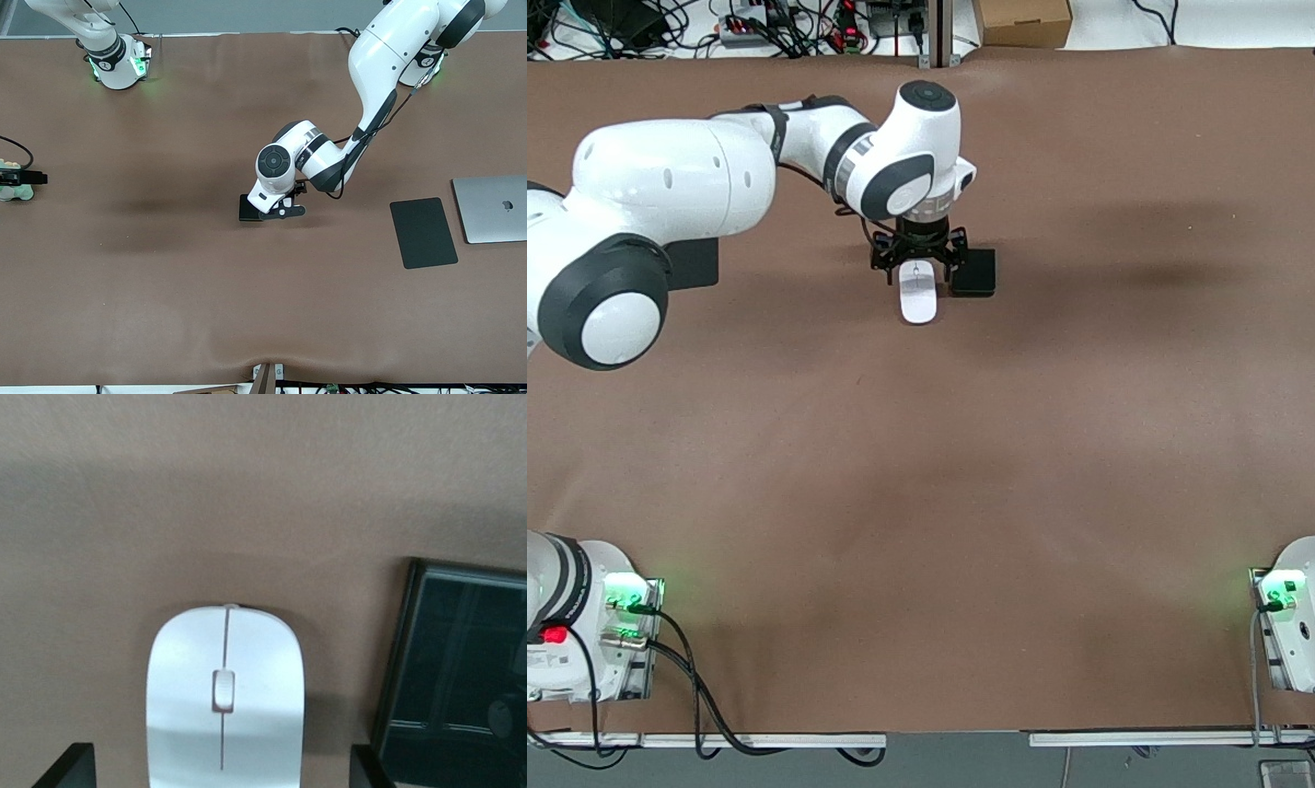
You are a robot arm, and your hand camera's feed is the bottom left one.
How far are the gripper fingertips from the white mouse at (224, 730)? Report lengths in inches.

0.9 in

